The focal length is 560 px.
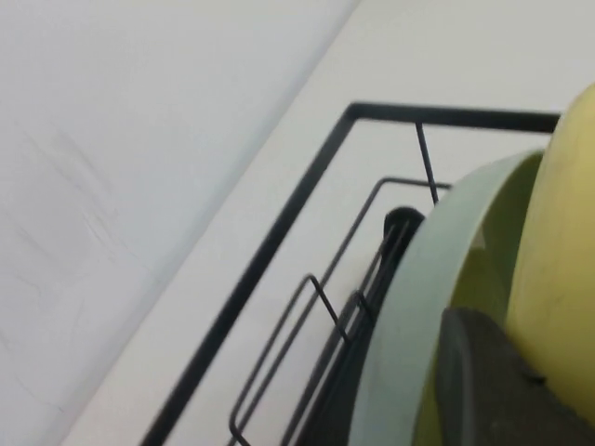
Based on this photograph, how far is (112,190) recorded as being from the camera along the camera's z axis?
43.8cm

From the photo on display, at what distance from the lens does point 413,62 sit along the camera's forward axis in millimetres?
556

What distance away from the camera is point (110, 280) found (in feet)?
1.470

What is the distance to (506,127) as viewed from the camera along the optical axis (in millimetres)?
442

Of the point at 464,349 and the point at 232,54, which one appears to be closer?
the point at 464,349

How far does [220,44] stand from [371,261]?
0.241 m

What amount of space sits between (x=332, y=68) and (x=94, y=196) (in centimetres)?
30.8

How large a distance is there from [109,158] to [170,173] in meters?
0.062

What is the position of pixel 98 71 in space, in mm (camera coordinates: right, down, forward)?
(-141, -116, 414)

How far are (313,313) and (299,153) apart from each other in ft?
0.618

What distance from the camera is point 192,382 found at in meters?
0.418

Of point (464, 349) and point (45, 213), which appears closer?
point (464, 349)

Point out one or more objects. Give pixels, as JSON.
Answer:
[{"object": "yellow plate", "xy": [562, 280]}, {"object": "pale mint-green plate", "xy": [428, 308]}]

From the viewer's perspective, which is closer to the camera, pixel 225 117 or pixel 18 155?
pixel 18 155

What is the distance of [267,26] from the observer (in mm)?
550

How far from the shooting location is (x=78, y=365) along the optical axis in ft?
1.430

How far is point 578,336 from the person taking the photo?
9.8cm

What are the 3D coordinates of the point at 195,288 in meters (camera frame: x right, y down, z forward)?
(-0.083, 0.050, 0.486)
